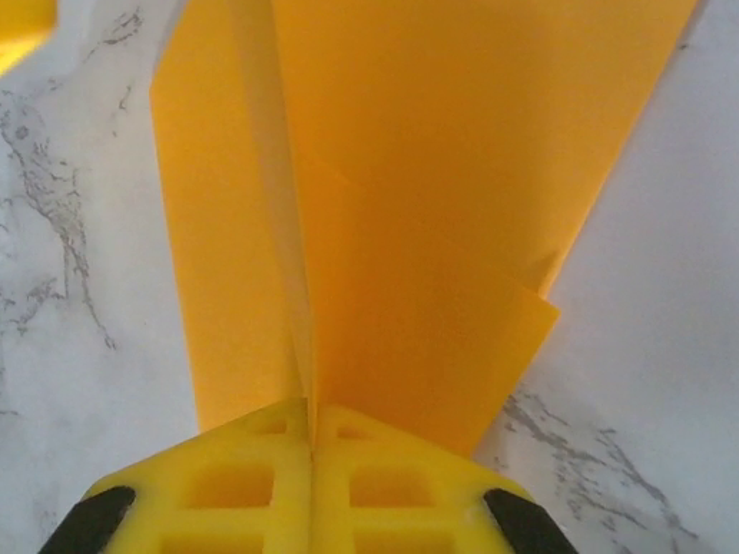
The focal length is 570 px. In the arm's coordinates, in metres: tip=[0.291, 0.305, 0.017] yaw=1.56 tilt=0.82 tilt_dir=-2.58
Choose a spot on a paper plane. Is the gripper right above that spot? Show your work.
Paper plane: at (424, 153)
Spot straight below the gripper: (325, 429)
Error right in the picture: about 0.022 m
Error up in the picture: about 0.045 m
Picture right, in the arm's axes = (cos(yaw), sin(yaw)) = (cos(1.56), sin(1.56)) = (0.011, 1.000)
Picture up, in the arm's axes = (-sin(yaw), cos(yaw)) = (-1.000, 0.011)
Move = error right * picture right + error up * picture up = 0.022 * (0.011, 1.000) + 0.045 * (-1.000, 0.011) = (-0.045, 0.022) m
Target = tip + move = (0.291, 0.305) + (-0.045, 0.022) = (0.246, 0.327) m
Length of the move = sqrt((-0.045)^2 + 0.022^2) = 0.050 m
Lined up (within 0.02 m)? 0.050 >= 0.02, so no
